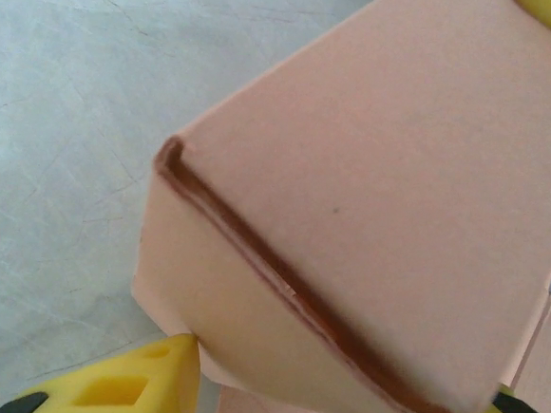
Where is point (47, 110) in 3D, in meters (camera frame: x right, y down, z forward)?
(-0.088, -0.037, 0.140)

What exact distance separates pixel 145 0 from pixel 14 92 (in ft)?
0.242

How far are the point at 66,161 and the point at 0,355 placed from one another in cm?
6.9

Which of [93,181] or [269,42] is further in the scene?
[269,42]

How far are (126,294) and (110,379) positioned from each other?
2.54 inches

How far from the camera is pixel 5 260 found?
0.120 metres

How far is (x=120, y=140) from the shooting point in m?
0.146

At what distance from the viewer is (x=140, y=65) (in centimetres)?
16.0

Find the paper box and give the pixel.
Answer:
[370,176]

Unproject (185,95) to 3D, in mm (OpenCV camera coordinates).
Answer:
(-39, -49, 162)

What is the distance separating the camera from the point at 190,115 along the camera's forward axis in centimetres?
16.0

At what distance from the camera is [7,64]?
0.463 feet

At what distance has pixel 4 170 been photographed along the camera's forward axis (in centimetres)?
12.8

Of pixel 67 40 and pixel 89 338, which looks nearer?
pixel 89 338

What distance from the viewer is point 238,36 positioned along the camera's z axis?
0.183 metres

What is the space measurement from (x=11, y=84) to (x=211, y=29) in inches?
3.51

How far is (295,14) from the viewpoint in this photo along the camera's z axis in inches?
7.88

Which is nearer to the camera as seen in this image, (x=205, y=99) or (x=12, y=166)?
(x=12, y=166)
